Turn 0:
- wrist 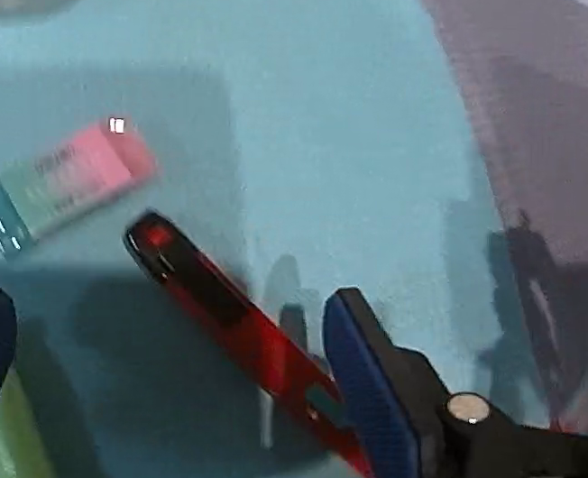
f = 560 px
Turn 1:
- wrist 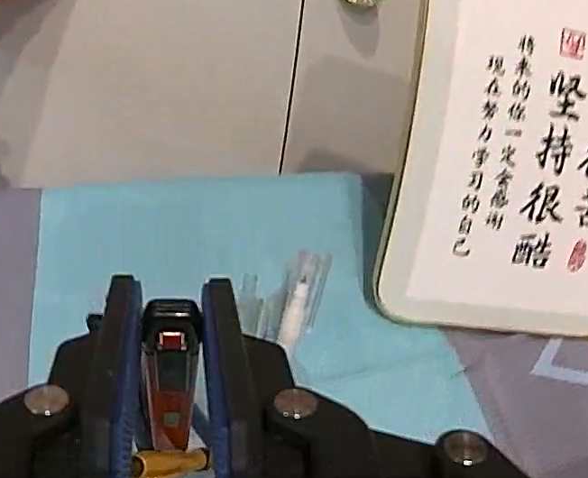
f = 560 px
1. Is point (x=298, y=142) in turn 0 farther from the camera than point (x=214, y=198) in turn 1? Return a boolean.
False
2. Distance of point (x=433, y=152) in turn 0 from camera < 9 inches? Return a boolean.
True
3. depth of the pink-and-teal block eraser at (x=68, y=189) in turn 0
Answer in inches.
5.2 inches.
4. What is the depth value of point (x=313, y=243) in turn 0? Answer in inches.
6.4 inches.
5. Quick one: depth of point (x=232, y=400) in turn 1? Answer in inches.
3.2 inches.
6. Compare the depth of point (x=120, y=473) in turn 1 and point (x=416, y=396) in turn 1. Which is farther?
Point (x=416, y=396) in turn 1.
